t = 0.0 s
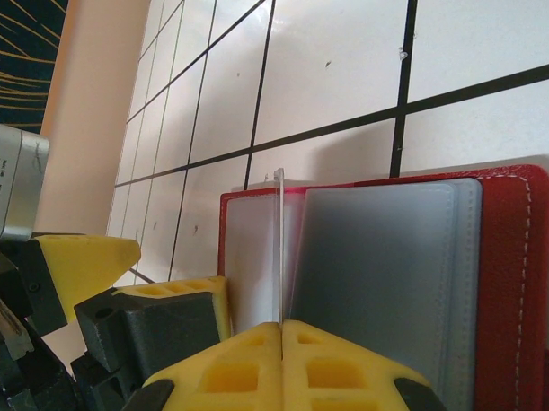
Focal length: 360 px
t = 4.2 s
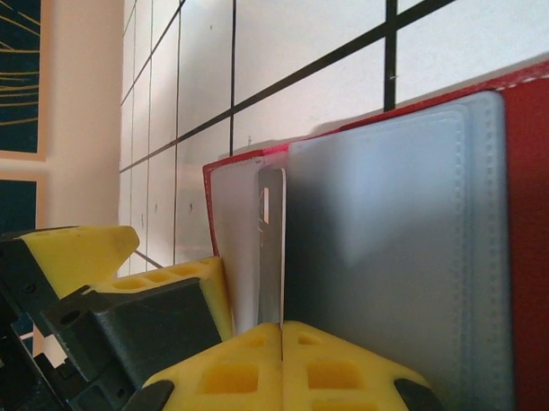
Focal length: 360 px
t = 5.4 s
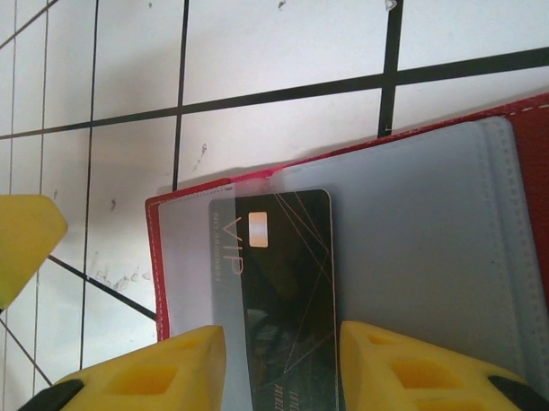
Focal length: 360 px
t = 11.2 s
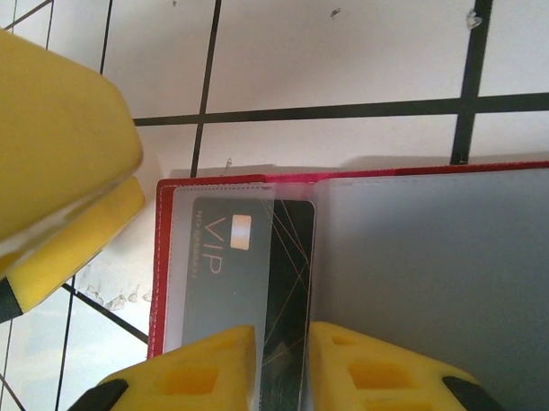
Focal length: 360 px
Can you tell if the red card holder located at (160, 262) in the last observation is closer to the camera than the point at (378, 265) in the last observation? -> no
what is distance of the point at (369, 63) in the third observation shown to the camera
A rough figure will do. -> It's roughly 10 cm from the lens.
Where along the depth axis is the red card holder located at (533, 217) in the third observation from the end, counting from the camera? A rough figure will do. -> Roughly 6 cm from the viewpoint.
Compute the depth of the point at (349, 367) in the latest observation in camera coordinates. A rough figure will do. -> Roughly 7 cm from the viewpoint.
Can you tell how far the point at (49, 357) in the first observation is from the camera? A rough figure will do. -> Somewhere near 13 cm.
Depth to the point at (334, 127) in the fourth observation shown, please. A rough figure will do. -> Depth: 11 cm.
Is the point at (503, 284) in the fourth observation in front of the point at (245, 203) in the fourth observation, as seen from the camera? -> yes
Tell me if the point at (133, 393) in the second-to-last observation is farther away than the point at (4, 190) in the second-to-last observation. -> no
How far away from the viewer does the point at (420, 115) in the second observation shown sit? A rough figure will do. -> Somewhere near 8 cm.
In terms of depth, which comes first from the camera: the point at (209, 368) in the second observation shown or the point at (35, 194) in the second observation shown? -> The point at (209, 368) in the second observation shown is in front.
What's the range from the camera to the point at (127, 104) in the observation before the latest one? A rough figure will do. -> Approximately 20 cm.
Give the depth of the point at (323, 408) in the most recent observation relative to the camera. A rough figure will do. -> I'd say 7 cm.
